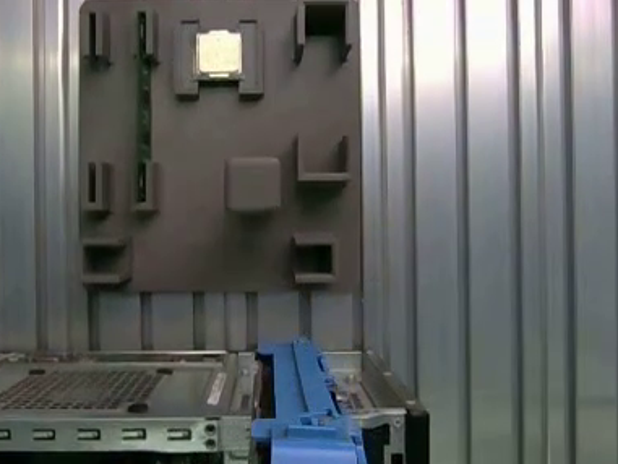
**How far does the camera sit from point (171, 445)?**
Point (171, 445) is at a depth of 305 mm.

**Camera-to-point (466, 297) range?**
The estimated depth of point (466, 297) from the camera is 487 mm.

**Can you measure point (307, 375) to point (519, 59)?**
The segment joining point (307, 375) and point (519, 59) has a length of 377 mm.

